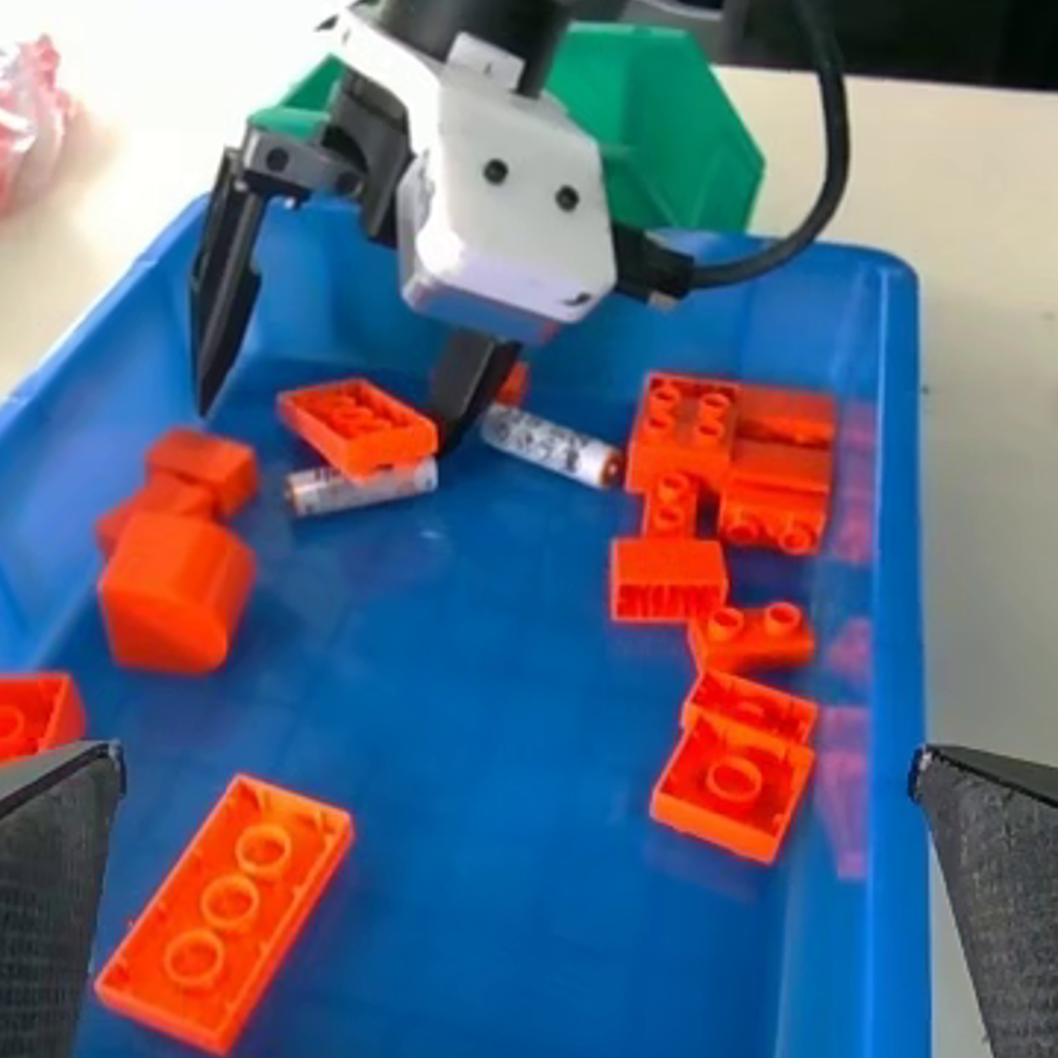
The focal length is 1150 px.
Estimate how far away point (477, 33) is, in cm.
27.1
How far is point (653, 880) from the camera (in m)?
0.250
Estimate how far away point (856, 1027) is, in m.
0.177
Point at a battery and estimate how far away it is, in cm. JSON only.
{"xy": [568, 454], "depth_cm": 33.6}
